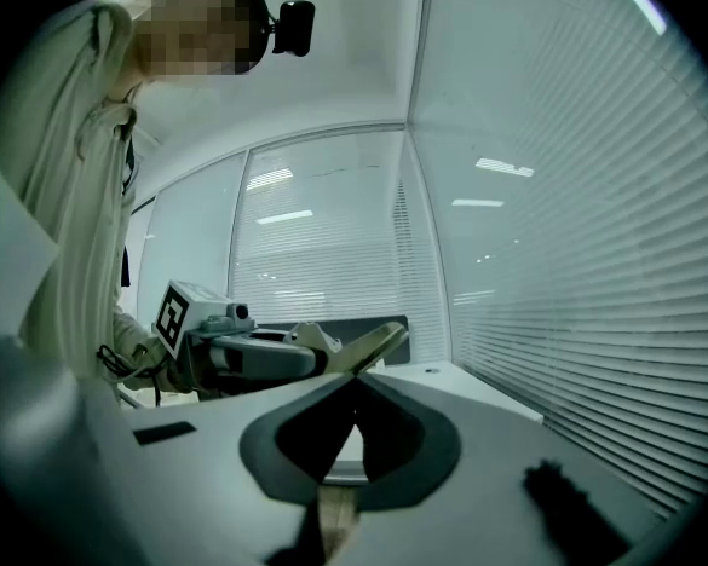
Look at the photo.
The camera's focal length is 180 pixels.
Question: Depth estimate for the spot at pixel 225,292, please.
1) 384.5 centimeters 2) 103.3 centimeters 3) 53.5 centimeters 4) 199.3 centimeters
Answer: 2

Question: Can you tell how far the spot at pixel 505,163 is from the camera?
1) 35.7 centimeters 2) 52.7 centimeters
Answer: 1

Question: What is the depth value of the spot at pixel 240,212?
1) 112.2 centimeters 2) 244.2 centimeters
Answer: 1

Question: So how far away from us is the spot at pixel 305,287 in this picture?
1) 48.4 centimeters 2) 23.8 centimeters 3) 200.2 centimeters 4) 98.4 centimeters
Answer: 4

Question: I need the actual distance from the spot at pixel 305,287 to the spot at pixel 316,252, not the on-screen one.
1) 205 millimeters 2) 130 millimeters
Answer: 1

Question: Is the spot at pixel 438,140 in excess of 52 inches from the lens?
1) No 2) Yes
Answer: 1

